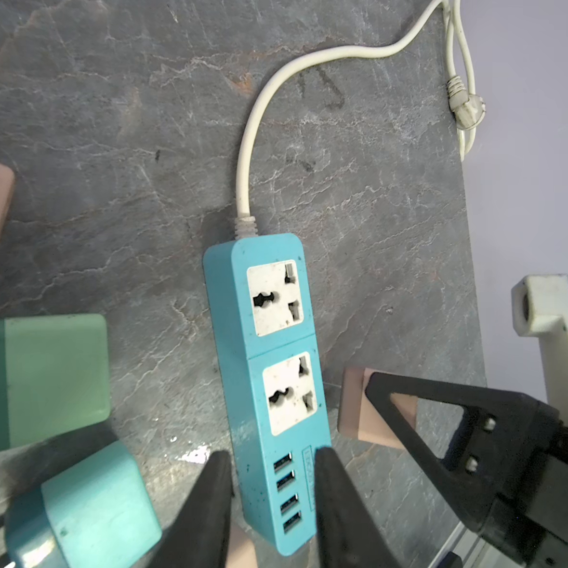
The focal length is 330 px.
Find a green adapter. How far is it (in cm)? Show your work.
Pixel: (33, 383)
Endpoints: (25, 317), (35, 442)
Span in pixels = sqrt((35 - 25)^2 + (442 - 317)^2) = 125 px
True span: about 4.1 cm
Depth = focal length * true span / span in pixels = 330 * 4.1 / 125 = 10.8 cm
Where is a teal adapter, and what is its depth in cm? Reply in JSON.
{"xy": [84, 511], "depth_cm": 12.0}
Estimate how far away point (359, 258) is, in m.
0.266
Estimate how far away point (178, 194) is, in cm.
17.5
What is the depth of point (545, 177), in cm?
37.7
